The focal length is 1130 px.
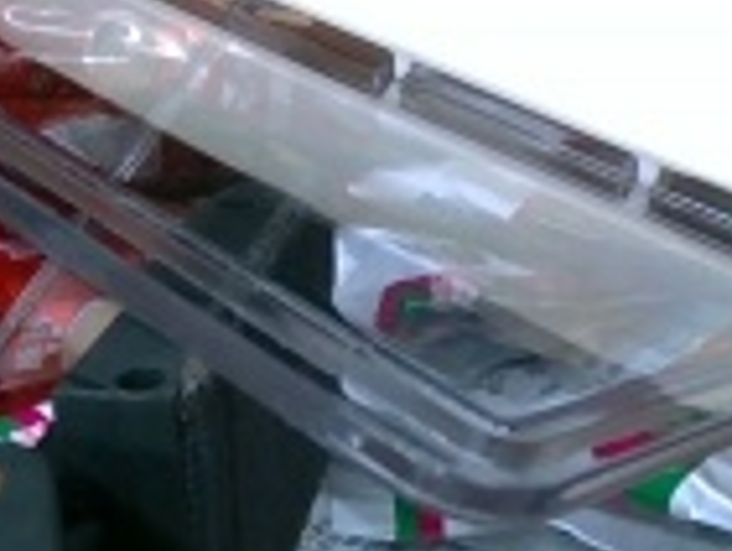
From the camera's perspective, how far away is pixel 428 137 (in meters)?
0.161

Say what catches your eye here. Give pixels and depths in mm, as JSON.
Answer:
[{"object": "lid", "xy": [500, 49], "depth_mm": 159}]

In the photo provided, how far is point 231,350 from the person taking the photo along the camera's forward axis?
0.244 feet

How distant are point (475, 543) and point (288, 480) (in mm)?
87

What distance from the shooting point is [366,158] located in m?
0.157

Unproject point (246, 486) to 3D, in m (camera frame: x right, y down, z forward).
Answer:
(-0.008, 0.014, 0.079)

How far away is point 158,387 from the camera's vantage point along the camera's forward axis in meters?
0.072

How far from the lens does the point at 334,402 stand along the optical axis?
0.071 metres

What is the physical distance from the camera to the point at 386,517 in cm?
16.6

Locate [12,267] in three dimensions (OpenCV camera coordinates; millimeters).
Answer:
(-57, -2, 198)

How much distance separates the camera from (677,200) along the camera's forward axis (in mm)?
134

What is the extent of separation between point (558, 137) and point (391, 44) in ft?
0.108

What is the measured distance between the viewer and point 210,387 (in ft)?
0.241

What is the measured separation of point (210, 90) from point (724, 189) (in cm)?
8.3
